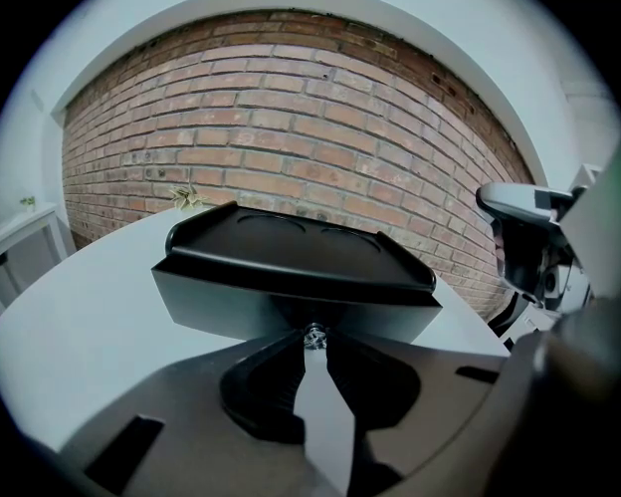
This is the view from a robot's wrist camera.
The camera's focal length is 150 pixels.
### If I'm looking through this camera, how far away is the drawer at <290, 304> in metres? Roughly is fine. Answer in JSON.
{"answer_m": 0.10}

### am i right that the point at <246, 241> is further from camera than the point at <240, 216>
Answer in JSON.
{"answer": false}

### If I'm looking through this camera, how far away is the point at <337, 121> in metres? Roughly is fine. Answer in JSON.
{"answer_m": 0.33}

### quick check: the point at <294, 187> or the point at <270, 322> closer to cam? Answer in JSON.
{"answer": "point at <270, 322>"}

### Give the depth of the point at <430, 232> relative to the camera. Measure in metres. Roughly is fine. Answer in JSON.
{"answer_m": 0.46}

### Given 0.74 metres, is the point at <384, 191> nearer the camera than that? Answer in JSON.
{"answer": true}

